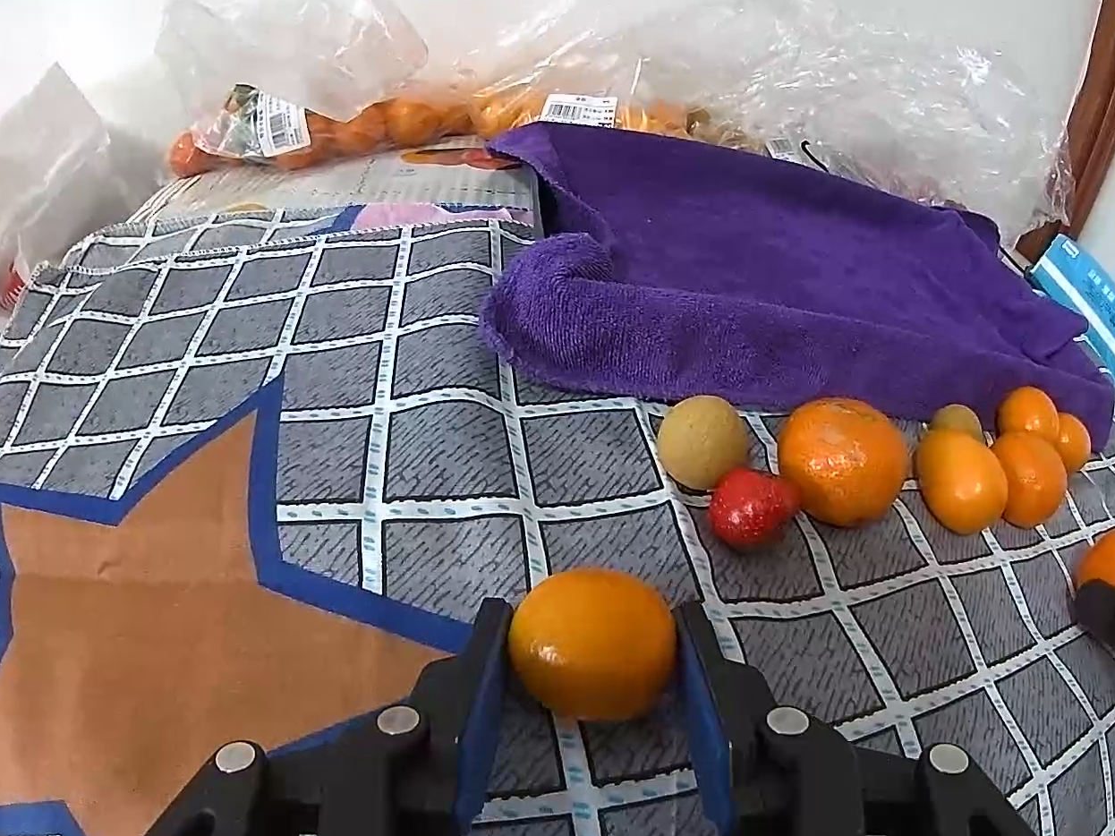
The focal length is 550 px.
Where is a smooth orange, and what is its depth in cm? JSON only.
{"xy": [591, 644], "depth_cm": 9.7}
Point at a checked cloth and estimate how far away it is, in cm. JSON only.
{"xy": [387, 439], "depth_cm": 14.9}
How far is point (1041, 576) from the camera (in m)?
0.16
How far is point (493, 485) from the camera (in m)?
0.14
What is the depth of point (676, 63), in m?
0.33
